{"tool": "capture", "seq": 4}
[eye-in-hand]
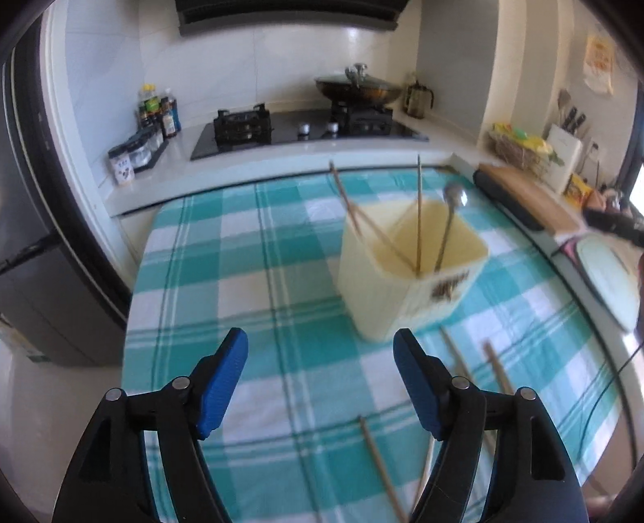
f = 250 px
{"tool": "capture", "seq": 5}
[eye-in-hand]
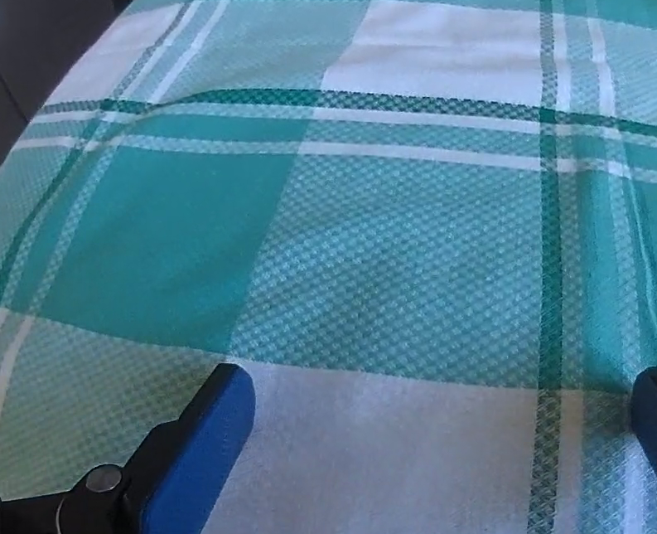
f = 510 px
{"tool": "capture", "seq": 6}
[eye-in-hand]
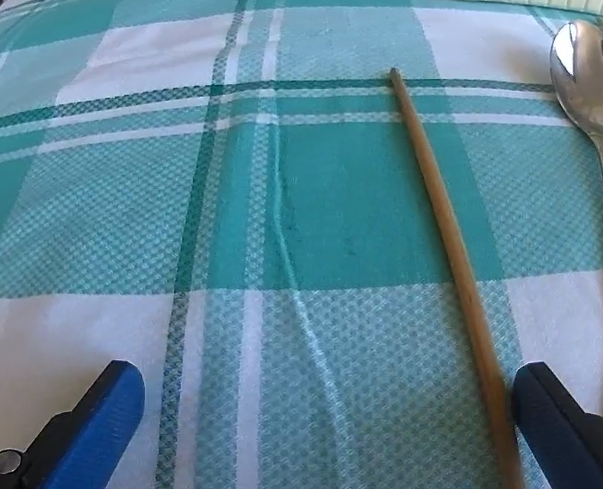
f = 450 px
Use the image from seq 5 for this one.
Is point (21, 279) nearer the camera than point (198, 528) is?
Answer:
Nope.
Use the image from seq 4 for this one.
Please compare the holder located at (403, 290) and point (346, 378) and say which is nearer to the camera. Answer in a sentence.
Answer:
Out of the holder located at (403, 290) and point (346, 378), closest to the camera is the holder located at (403, 290).
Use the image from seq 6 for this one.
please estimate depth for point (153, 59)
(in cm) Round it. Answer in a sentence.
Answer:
Measured from the camera, point (153, 59) is 20cm away.
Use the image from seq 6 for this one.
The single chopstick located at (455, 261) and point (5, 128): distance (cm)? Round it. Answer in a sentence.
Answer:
The direct distance between the single chopstick located at (455, 261) and point (5, 128) works out to 21cm.
